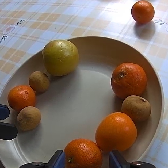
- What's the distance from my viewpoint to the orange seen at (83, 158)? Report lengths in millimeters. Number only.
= 143
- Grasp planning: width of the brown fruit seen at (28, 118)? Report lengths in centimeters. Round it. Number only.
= 3
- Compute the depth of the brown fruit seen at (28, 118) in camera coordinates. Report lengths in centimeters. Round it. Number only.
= 22
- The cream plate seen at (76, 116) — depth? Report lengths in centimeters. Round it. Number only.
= 23
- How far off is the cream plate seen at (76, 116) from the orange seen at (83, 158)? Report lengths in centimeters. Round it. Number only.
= 9
